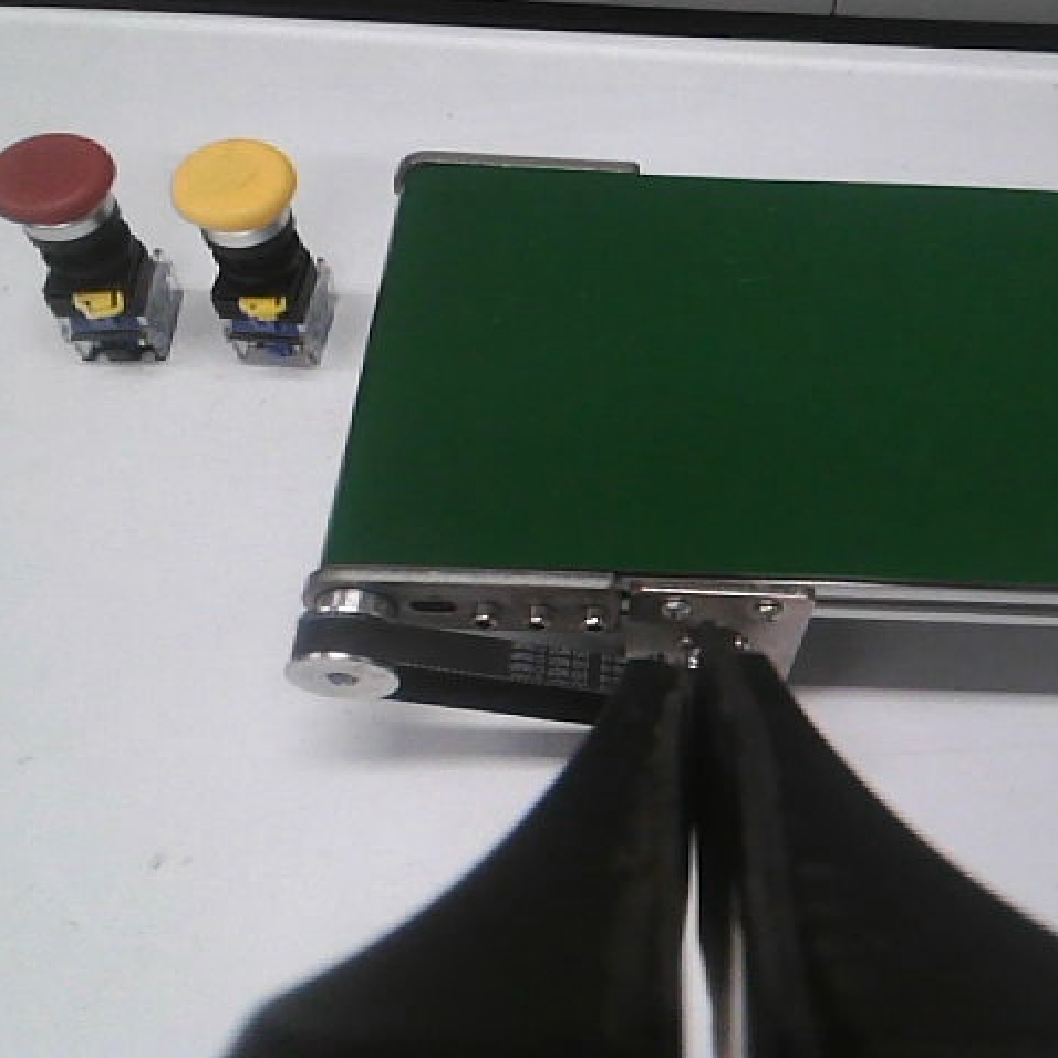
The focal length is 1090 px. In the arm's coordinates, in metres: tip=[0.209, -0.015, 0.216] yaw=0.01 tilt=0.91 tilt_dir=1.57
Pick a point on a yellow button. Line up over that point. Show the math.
Yellow button: at (233, 184)
Where the gripper would land: (641, 1018)
Offset right in the image ≈ -0.139 m
Offset up in the image ≈ 0.226 m
Image right, in the arm's axes = (cos(yaw), sin(yaw)) = (cos(0.01), sin(0.01)) = (1.000, 0.010)
Image up, in the arm's axes = (-sin(yaw), cos(yaw)) = (-0.010, 1.000)
Move = offset right × image right + offset up × image up = -0.139 × (1.000, 0.010) + 0.226 × (-0.010, 1.000) = (-0.141, 0.225) m
Target = tip + move = (0.209, -0.015) + (-0.141, 0.225) = (0.068, 0.210) m
Length of the move = √((-0.141)² + 0.225²) = 0.266 m
Lined up to begin with (within 0.02 m)? 0.266 ≥ 0.02, so no
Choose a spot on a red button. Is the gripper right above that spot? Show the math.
Red button: at (52, 178)
Where the gripper would land: (641, 1018)
Offset right in the image ≈ -0.193 m
Offset up in the image ≈ 0.224 m
Image right, in the arm's axes = (cos(yaw), sin(yaw)) = (cos(0.01), sin(0.01)) = (1.000, 0.010)
Image up, in the arm's axes = (-sin(yaw), cos(yaw)) = (-0.010, 1.000)
Move = offset right × image right + offset up × image up = -0.193 × (1.000, 0.010) + 0.224 × (-0.010, 1.000) = (-0.195, 0.222) m
Target = tip + move = (0.209, -0.015) + (-0.195, 0.222) = (0.014, 0.207) m
Length of the move = √((-0.195)² + 0.222²) = 0.295 m
Lined up (within 0.02 m)? 0.295 ≥ 0.02, so no
